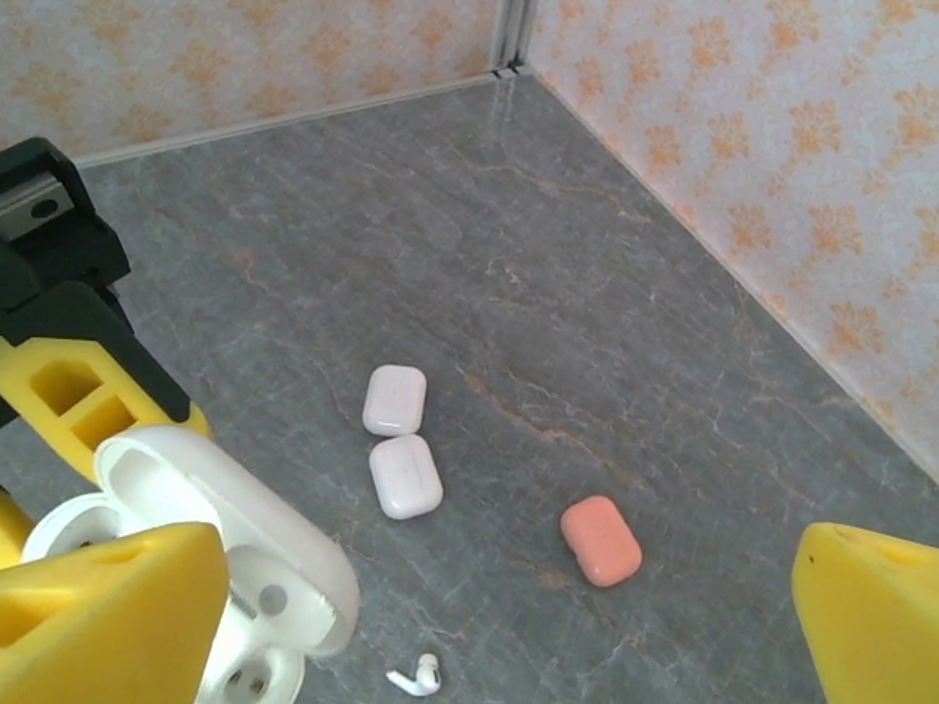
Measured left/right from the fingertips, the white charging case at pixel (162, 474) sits 6.6 cm to the left.
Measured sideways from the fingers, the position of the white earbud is 4.9 cm to the left.
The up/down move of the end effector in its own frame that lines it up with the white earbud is 29.2 cm down.
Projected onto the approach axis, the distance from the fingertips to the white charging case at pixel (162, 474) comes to 2.6 cm.
